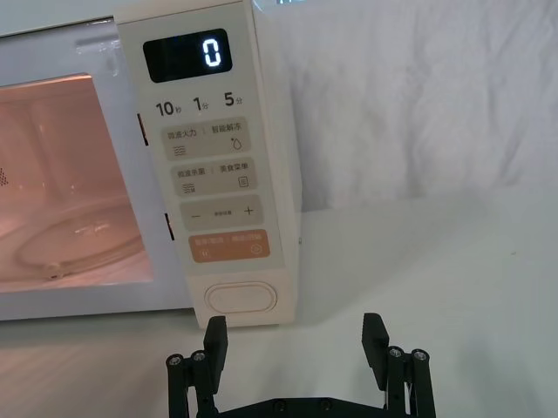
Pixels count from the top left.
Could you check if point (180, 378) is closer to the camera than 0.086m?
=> no
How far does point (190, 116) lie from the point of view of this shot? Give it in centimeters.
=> 21.8cm
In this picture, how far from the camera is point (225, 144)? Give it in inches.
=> 8.8in
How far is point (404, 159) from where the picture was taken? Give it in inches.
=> 22.6in
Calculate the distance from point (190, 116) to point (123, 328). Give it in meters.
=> 0.217m
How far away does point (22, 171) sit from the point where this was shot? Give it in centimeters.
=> 53.3cm
